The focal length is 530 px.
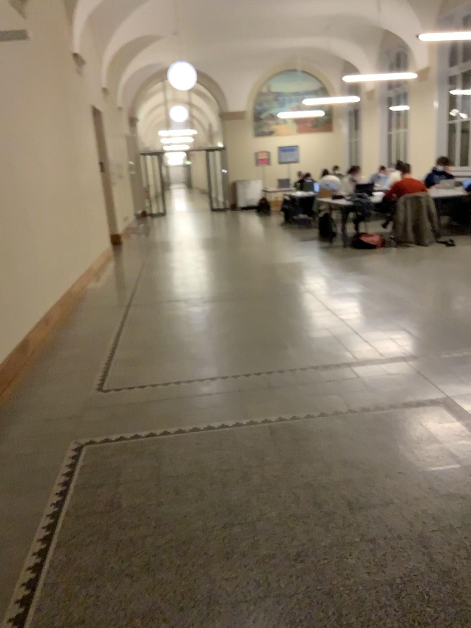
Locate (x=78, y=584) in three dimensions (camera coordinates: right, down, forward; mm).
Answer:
(-562, 998, 1896)

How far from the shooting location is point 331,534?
2043mm

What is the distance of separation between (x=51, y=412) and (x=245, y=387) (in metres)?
1.25

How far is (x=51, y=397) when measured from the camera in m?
3.56

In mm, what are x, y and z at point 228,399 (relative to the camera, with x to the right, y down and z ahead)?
(-40, 589, 3336)

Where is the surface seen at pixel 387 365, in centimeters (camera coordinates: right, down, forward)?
(108, 41, 371)

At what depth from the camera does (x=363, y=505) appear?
220cm

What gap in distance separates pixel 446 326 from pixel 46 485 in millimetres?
3410

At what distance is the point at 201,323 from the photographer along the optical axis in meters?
4.95

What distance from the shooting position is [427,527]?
6.72 ft

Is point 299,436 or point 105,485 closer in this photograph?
point 105,485

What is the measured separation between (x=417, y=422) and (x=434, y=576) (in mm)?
1161

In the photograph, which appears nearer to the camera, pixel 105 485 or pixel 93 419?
pixel 105 485

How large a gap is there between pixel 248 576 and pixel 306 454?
0.87 metres

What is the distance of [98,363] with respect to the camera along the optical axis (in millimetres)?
4129

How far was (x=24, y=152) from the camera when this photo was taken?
4.27m

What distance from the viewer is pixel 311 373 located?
3670 millimetres

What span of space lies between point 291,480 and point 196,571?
673 millimetres

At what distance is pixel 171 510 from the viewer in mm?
2268

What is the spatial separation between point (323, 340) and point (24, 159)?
2.85 m

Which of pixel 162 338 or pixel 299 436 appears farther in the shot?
pixel 162 338

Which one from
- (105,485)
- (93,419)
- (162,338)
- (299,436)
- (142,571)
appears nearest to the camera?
(142,571)

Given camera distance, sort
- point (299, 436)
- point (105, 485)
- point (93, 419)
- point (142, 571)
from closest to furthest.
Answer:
point (142, 571)
point (105, 485)
point (299, 436)
point (93, 419)
